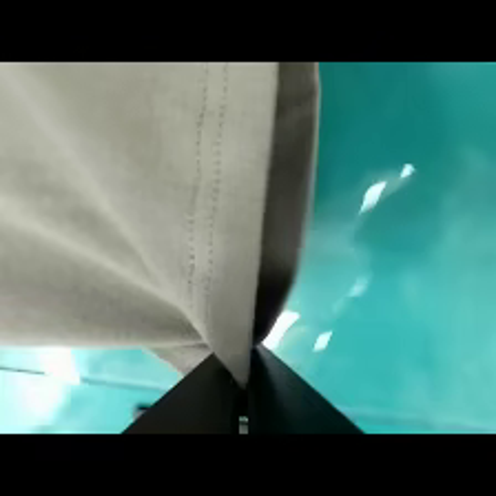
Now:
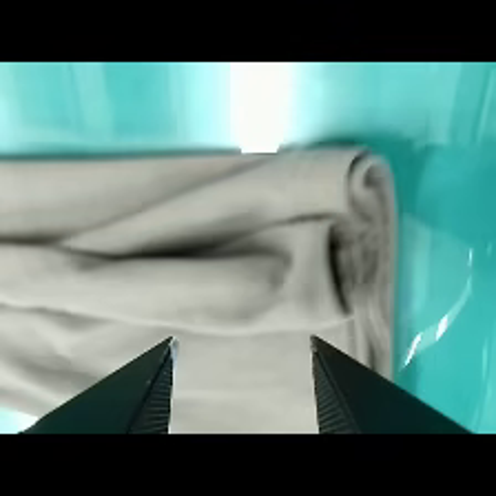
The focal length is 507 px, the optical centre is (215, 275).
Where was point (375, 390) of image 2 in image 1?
on the gripper
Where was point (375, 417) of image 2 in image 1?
on the gripper
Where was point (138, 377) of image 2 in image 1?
on the gripper
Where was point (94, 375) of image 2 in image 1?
out of view
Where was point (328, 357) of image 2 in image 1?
on the gripper
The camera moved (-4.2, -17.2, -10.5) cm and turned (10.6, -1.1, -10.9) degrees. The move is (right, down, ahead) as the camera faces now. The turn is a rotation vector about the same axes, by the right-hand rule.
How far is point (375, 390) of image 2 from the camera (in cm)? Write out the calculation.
Match in image 1: it moves with the camera, so can't triangulate
Depth by eye ≈ 12.2 cm
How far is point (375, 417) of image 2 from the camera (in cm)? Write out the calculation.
Match in image 1: it moves with the camera, so can't triangulate
Depth by eye ≈ 10.9 cm
